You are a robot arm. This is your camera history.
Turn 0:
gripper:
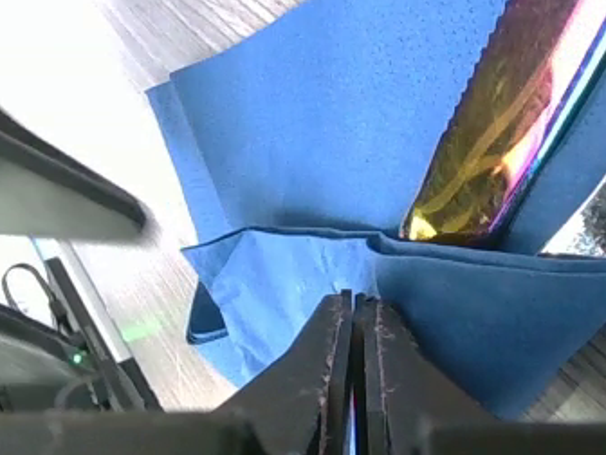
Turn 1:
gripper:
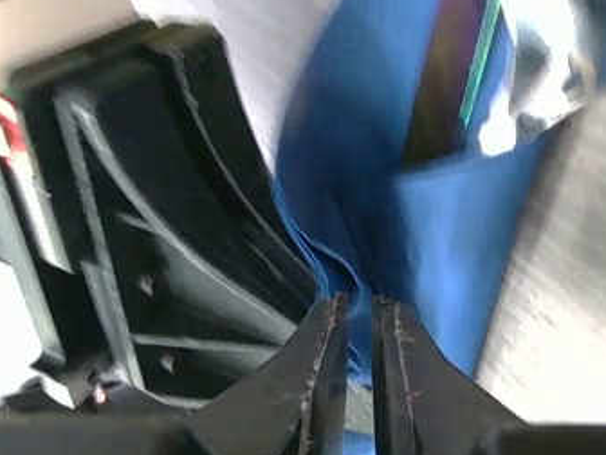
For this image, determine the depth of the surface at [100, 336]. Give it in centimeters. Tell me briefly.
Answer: Close to 21.9 centimeters.
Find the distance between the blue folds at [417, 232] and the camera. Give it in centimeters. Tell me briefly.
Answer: Around 18.3 centimeters.
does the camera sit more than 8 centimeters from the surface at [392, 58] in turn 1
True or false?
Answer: true
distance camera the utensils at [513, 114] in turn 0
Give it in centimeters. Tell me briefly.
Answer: Maybe 10.6 centimeters.
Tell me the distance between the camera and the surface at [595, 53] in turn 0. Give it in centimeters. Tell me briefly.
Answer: Its depth is about 9.0 centimeters.
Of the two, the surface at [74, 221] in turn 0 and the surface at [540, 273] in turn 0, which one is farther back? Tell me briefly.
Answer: Looks like the surface at [74, 221] in turn 0.
